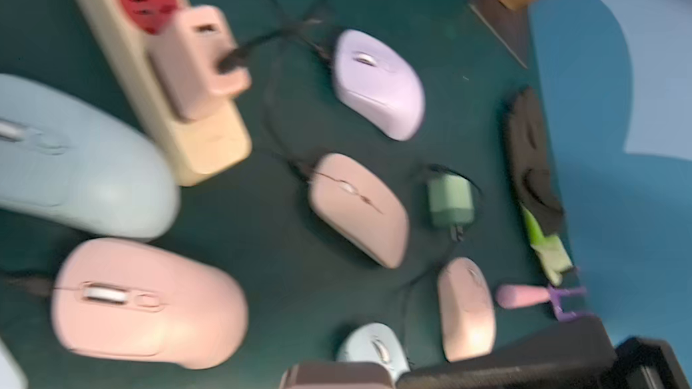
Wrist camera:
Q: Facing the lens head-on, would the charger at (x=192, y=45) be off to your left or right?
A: right
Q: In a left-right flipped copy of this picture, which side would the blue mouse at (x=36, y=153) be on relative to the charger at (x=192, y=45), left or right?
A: right
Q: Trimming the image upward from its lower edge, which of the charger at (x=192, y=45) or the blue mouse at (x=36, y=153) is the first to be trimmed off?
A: the blue mouse
